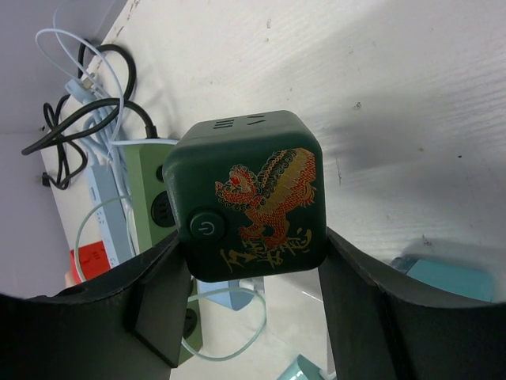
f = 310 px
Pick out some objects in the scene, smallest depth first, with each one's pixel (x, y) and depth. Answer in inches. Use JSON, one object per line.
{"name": "light blue power strip", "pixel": [235, 301], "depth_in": 10.1}
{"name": "green power strip", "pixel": [154, 220], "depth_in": 11.5}
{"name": "black cable", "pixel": [54, 137], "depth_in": 12.1}
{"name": "black cable", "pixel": [131, 66], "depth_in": 13.0}
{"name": "white cable", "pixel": [100, 142], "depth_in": 15.2}
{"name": "light blue power strip", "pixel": [111, 218], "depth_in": 17.1}
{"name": "white cable", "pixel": [92, 157], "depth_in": 17.6}
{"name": "black cable", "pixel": [64, 175], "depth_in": 24.2}

